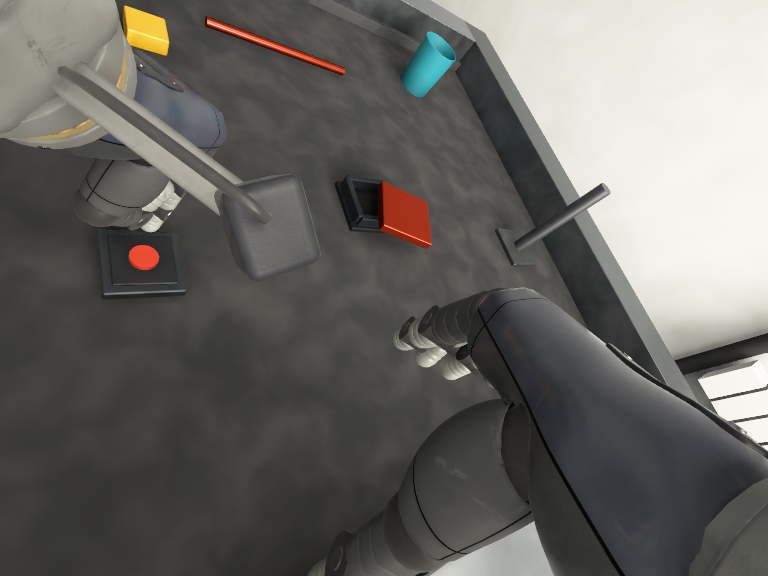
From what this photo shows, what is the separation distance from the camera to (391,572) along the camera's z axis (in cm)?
11.5

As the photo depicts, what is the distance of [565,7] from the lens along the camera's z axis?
2.105 m

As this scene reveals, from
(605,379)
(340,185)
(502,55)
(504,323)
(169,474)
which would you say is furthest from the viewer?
(502,55)

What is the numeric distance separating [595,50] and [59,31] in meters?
2.502

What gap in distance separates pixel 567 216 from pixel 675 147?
1643 mm

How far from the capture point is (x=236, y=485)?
28.1cm

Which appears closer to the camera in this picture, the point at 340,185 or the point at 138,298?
the point at 138,298

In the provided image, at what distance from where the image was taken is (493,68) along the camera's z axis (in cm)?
82.9

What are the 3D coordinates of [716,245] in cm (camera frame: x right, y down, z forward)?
(141.0, -18.0, 166.1)

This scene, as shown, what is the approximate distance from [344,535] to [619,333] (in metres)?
0.654

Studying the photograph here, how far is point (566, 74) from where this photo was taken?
2116 millimetres

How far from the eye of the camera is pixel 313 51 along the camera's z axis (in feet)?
1.960

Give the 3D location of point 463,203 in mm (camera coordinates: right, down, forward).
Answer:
(130, -139, 643)

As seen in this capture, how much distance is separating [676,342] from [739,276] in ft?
1.204

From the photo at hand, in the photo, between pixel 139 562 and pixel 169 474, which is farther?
pixel 169 474

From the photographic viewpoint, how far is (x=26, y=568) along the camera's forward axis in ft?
0.686

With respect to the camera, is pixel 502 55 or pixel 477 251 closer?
pixel 477 251

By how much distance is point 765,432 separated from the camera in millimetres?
1422

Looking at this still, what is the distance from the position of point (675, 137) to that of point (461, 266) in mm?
1810

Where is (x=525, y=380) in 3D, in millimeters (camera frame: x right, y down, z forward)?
(35, 23, 96)

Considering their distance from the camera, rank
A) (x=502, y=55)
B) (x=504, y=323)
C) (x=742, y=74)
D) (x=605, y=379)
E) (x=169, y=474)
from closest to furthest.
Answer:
(x=605, y=379), (x=504, y=323), (x=169, y=474), (x=742, y=74), (x=502, y=55)

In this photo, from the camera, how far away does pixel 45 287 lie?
0.888 feet

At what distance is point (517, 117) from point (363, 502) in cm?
74.0
